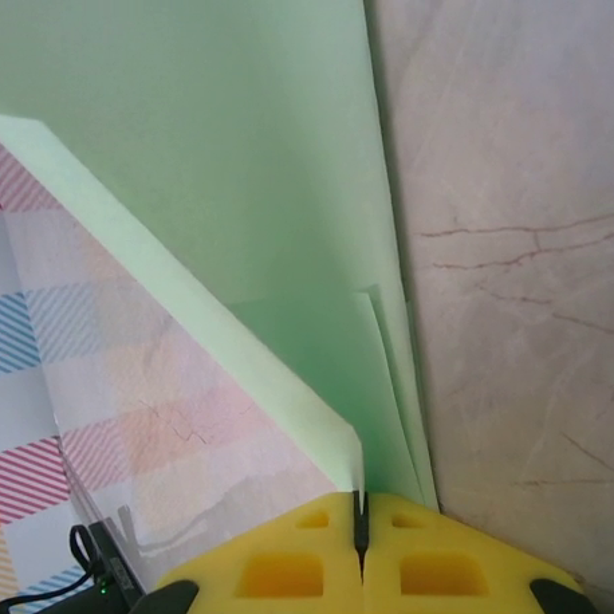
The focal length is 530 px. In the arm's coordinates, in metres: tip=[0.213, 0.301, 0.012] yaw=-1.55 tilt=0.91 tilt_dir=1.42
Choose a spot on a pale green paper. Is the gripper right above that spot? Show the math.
Pale green paper: at (270, 153)
Spot straight below the gripper: (383, 511)
Offset right in the picture ~ -0.025 m
Offset up in the picture ~ 0.063 m
Picture right, in the arm's axes = (cos(yaw), sin(yaw)) = (cos(-1.55), sin(-1.55)) = (0.021, -1.000)
Picture up, in the arm's axes = (-sin(yaw), cos(yaw)) = (1.000, 0.021)
Move = offset right * picture right + offset up * picture up = -0.025 * (0.021, -1.000) + 0.063 * (1.000, 0.021) = (0.062, 0.026) m
Target = tip + move = (0.213, 0.301) + (0.062, 0.026) = (0.275, 0.327) m
Distance to move = sqrt(0.062**2 + 0.026**2) = 0.067 m
Lined up (within 0.02 m)? 0.067 >= 0.02, so no
